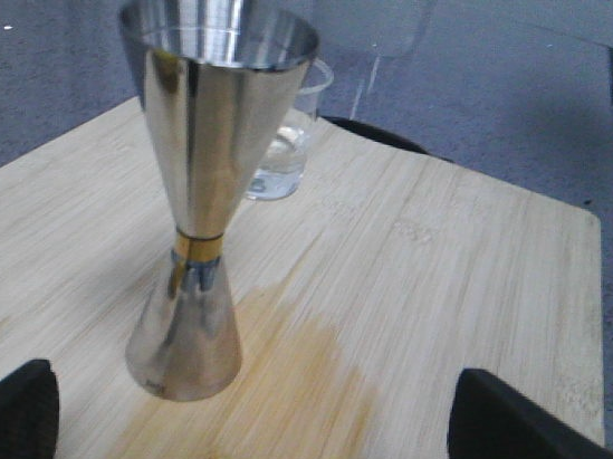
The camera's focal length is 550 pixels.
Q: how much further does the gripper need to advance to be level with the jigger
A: The jigger is 0.7 inches ahead.
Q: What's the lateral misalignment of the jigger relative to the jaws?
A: Roughly 0.3 inches left for the jigger.
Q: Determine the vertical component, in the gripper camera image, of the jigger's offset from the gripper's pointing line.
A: Shift 2.6 inches up to line up.
